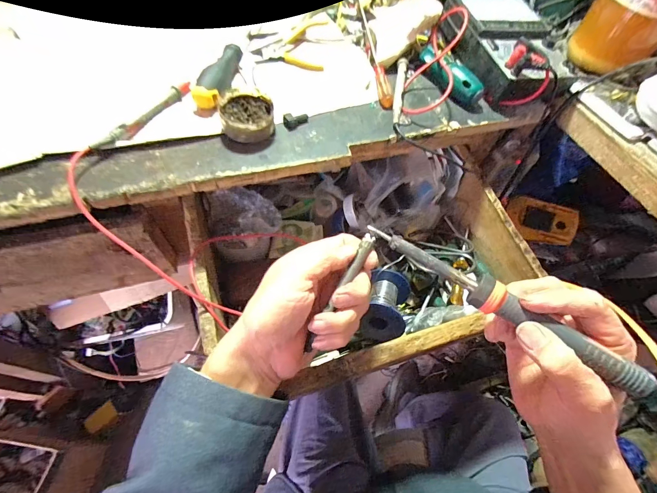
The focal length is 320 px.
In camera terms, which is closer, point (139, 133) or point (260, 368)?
point (260, 368)

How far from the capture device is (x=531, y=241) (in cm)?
72.2

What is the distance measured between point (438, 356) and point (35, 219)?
0.95 meters

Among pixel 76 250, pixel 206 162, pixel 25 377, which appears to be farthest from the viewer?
pixel 25 377

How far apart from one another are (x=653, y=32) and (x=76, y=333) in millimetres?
1171

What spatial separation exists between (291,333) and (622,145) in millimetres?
428

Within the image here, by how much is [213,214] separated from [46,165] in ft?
0.59

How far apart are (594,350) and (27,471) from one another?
1.11 meters

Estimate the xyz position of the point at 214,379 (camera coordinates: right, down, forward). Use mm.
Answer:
(-85, 98, 239)

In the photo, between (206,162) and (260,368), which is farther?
(206,162)

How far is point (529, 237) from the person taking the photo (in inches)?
28.46

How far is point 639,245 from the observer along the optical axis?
64.2cm

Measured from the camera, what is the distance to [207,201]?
17.01 inches

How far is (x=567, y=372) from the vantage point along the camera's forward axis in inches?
8.13

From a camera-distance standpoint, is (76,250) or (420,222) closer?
(76,250)

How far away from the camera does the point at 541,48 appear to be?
1.276 ft

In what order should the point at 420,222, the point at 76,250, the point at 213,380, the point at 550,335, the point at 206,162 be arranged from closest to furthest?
the point at 550,335
the point at 213,380
the point at 206,162
the point at 76,250
the point at 420,222

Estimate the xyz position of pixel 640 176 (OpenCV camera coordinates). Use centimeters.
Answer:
(34.9, -7.9, 36.1)

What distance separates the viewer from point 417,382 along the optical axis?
95.0cm

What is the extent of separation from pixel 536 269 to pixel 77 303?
2.775 ft

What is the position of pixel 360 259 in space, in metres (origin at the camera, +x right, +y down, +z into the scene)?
(0.026, 0.011, 0.265)

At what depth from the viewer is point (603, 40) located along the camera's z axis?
0.41 m

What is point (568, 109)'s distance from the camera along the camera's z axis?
412mm
